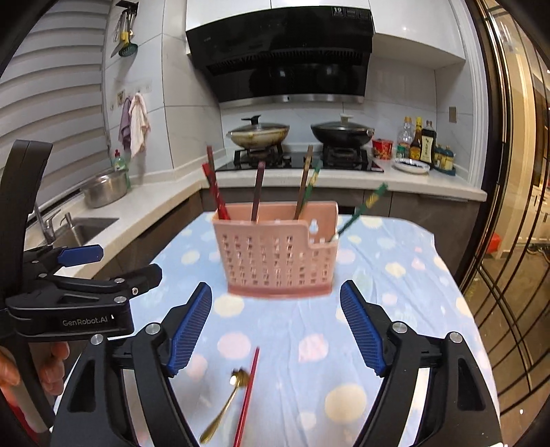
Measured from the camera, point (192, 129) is 97.9 centimetres away.
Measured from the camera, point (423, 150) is 87.9 centimetres away.
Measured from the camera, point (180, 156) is 91.3 centimetres away.
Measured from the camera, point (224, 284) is 38.8 centimetres away.
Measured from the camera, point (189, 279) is 40.1 centimetres away.
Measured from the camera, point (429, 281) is 34.4 centimetres away.
